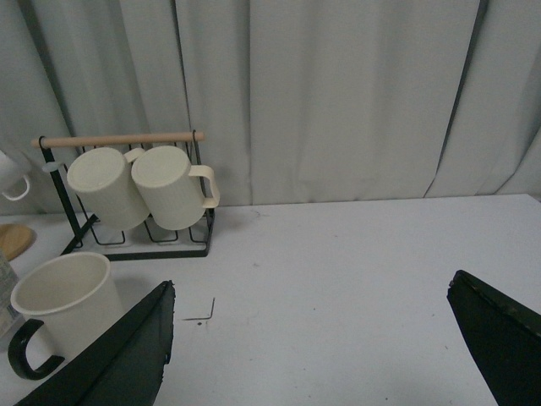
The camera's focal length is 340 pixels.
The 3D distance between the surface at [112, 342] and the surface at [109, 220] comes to 425 millimeters.
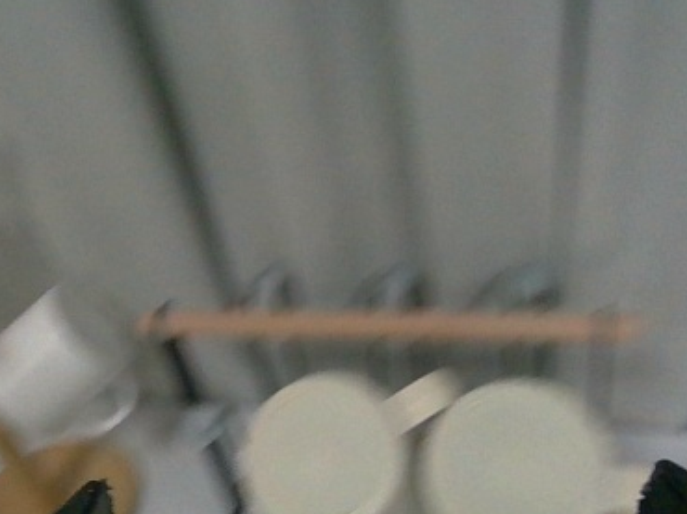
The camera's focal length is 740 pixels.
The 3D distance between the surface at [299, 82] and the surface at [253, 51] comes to 26 millimeters.
